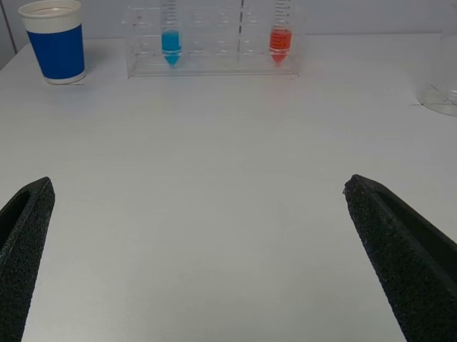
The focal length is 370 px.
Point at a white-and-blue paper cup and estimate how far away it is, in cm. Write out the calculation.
Location: (52, 16)
Edges: (31, 43), (82, 40)
Apparent size = √((82 − 31)² + (43 − 40)²) = 51 px
Physical size ≈ 6.4 cm
Depth = focal length × physical size / apparent size = 370 × 6.4 / 51 = 46.4 cm
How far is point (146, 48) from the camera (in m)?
0.522
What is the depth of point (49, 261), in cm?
27.4
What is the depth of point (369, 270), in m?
0.259
